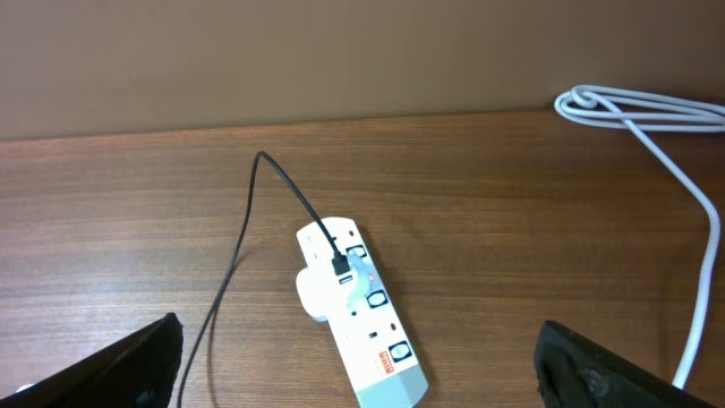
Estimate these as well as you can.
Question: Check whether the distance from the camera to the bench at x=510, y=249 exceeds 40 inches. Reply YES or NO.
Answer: NO

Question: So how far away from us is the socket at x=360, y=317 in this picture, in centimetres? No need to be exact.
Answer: Estimated at 36 centimetres.

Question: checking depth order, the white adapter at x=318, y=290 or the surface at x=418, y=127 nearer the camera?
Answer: It looks like the white adapter at x=318, y=290 is nearer.

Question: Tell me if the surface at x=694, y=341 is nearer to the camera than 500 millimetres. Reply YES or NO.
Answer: YES

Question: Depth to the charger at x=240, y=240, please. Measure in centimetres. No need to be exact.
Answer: Maybe 43 centimetres.

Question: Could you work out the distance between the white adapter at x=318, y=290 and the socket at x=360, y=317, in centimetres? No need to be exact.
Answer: Around 5 centimetres, point to point.

